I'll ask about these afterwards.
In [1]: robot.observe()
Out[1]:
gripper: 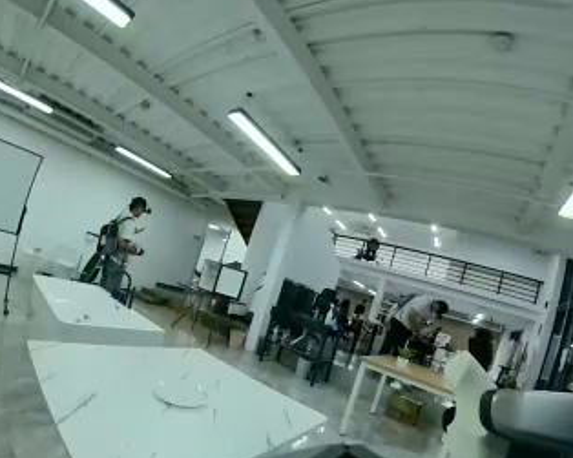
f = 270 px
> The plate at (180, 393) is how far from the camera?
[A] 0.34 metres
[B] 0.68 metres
B
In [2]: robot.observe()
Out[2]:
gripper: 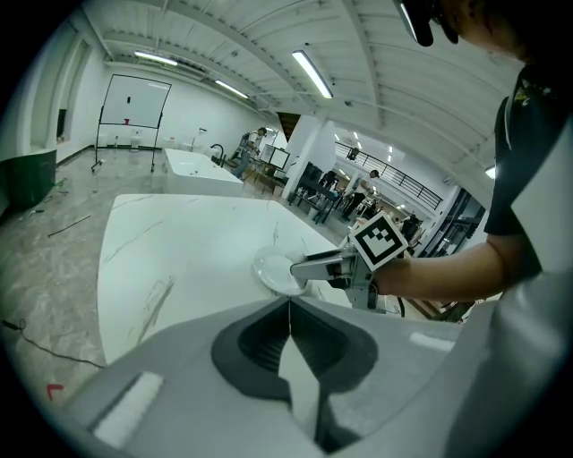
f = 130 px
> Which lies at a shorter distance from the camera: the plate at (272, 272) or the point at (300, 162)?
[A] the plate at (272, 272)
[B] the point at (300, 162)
A
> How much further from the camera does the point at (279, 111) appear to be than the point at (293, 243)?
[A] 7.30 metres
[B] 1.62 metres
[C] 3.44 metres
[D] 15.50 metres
C
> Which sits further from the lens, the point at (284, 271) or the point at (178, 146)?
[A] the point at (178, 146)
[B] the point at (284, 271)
A
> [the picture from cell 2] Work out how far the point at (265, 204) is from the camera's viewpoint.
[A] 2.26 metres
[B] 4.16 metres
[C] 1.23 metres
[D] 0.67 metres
D
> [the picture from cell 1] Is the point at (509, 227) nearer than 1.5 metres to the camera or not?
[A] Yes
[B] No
B
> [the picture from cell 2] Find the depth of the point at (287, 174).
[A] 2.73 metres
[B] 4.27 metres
B
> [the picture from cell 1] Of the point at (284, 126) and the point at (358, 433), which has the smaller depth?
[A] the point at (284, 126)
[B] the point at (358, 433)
B
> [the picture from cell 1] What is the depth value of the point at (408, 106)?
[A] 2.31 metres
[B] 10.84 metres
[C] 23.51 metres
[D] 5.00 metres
A
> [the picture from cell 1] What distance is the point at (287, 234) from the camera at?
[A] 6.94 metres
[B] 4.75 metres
B
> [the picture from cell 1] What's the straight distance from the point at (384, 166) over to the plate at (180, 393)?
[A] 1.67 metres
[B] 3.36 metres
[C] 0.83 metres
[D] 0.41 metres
B
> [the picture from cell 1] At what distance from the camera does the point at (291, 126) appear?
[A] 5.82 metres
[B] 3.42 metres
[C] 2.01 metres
B
